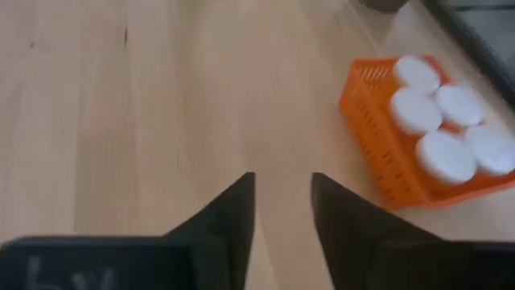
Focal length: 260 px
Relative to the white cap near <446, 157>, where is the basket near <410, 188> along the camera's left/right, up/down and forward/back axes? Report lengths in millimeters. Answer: left 23 mm; down 27 mm; forward 10 mm
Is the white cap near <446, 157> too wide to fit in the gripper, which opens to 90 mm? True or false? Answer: false
